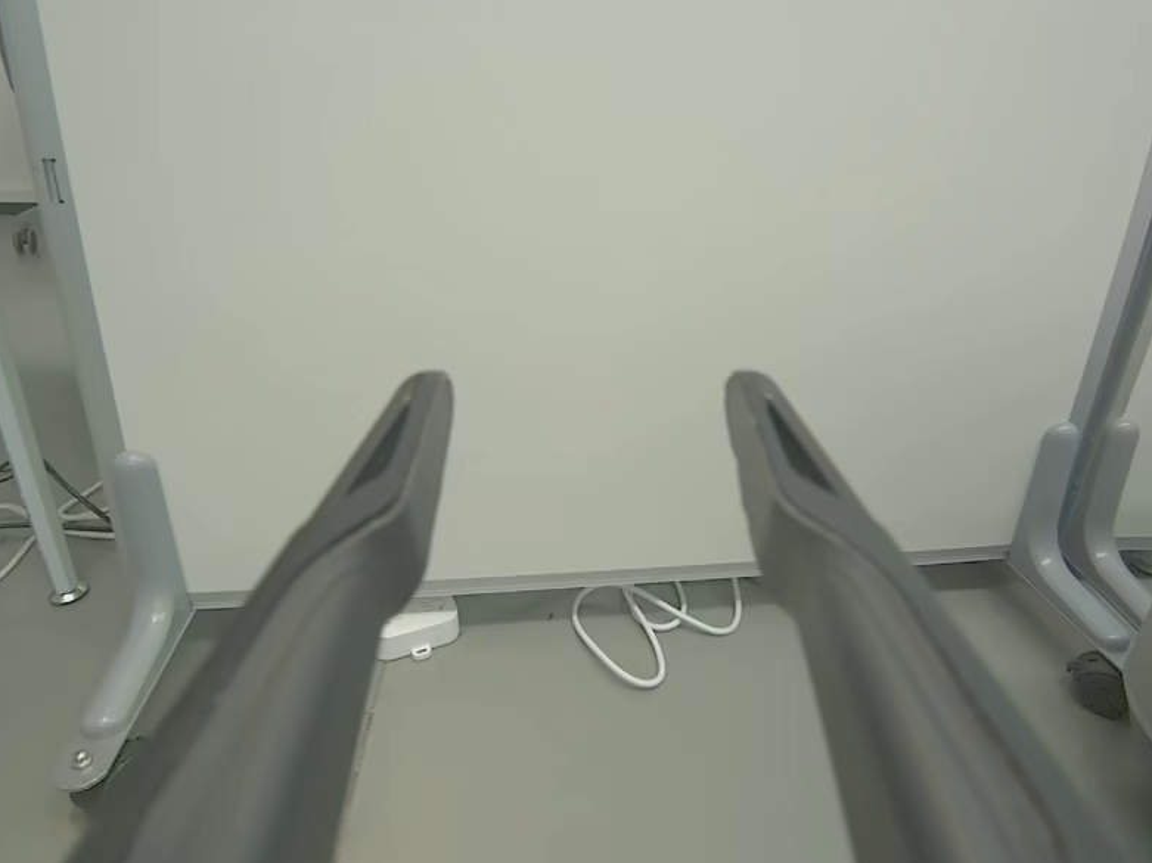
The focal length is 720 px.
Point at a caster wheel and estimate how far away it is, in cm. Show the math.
Position in the image: (1092, 671)
Opposite edges: (1085, 652), (1114, 718)
Size in pixels = √((1114 − 1085)² + (718 − 652)²) = 72 px
True size ≈ 7.4 cm
Depth = focal length × true size / size in pixels = 720 × 7.4 / 72 = 74.0 cm
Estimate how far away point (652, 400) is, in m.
0.711
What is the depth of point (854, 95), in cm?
62.4
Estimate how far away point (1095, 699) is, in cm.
72.3
